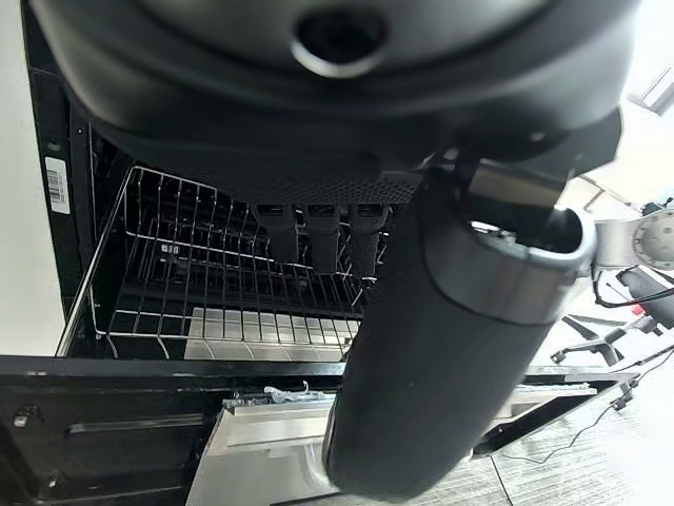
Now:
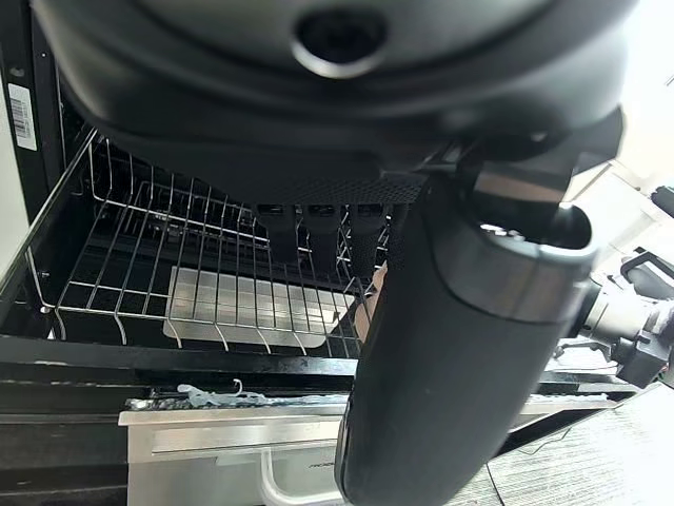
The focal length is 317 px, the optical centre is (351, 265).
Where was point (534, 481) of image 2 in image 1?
[545, 489]
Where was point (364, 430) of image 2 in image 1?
on the gripper
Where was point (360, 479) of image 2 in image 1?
on the gripper
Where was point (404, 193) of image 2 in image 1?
on the gripper
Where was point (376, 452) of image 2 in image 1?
on the gripper
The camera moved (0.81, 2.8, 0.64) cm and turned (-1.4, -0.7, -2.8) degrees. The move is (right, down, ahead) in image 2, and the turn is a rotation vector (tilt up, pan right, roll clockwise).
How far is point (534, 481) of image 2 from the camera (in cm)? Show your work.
Match in image 1: (545, 489)
Lens distortion: small
Corrected for the turn = (545, 489) rotated by (1.4, 0.7, 2.8) degrees = (536, 488)
Shift in y = 488 - 481 = 7 px, too small to triangulate
Depth ~ 98.4 cm
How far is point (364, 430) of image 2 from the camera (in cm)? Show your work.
Match in image 1: it moves with the camera, so can't triangulate
Depth ~ 9.1 cm
